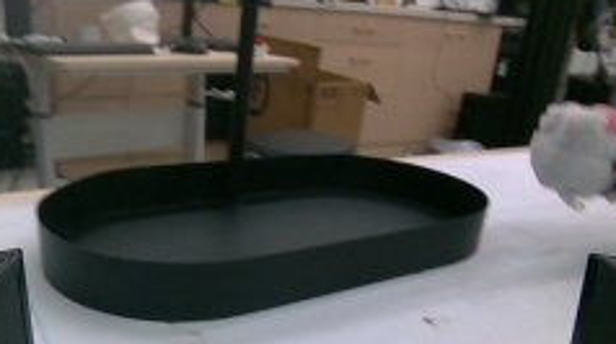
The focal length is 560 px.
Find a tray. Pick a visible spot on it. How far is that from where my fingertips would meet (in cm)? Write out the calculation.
Where the fingertips would meet: pixel (291, 279), depth ~ 11.4 cm
Tray: pixel (265, 236), depth ~ 36.3 cm
Ahead = object depth - fingertip depth = 36.3 - 11.4 = 24.9 cm
Right of the fingertips ~ 0.4 cm
Down from the fingertips ~ -1.1 cm
Straight-line distance = sqrt(ahead**2 + right**2 + down**2) = sqrt(24.9**2 + 0.4**2 + (-1.1)**2) = 24.9 cm
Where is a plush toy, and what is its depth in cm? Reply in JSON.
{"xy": [599, 159], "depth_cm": 33.5}
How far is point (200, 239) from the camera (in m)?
0.35
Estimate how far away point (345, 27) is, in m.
2.94
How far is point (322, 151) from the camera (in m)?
1.44
